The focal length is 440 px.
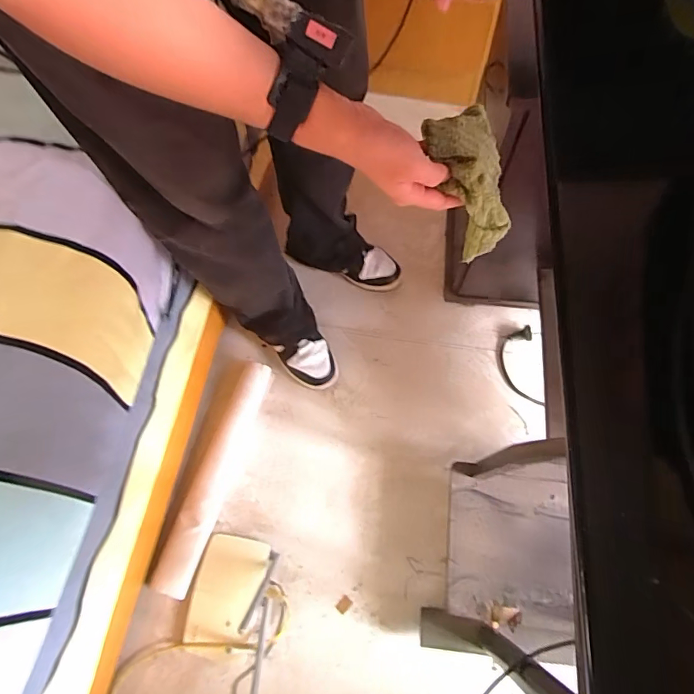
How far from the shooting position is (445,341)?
0.983m

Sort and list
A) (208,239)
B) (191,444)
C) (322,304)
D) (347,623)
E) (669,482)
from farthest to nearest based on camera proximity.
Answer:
(322,304) → (191,444) → (347,623) → (208,239) → (669,482)

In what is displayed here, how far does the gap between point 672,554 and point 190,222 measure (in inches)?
22.09

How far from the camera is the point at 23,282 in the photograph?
18.52 inches

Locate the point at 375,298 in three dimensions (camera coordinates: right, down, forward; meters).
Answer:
(0.068, -0.114, 1.043)

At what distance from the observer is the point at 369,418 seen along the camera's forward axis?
0.928 metres

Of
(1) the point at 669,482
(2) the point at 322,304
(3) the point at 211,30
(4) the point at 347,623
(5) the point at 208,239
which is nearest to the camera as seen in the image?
(1) the point at 669,482

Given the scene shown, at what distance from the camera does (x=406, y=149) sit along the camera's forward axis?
15.76 inches

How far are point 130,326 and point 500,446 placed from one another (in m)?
0.705

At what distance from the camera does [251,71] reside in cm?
35.5

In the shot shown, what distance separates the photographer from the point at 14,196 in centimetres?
53.7

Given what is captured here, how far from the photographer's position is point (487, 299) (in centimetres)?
91.9

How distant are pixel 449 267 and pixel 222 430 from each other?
0.603 m

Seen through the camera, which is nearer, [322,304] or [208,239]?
[208,239]

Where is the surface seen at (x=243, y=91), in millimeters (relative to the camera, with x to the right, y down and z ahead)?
(-84, -208, 357)

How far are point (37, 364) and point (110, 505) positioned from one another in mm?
228

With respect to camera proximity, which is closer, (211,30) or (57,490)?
(211,30)

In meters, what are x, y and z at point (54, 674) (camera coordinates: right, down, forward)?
(-0.351, 0.394, 0.529)

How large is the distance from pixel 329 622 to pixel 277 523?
195 mm

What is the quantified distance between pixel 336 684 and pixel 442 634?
208 mm

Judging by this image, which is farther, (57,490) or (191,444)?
(191,444)

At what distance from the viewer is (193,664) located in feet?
2.500

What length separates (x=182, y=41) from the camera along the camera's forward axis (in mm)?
330
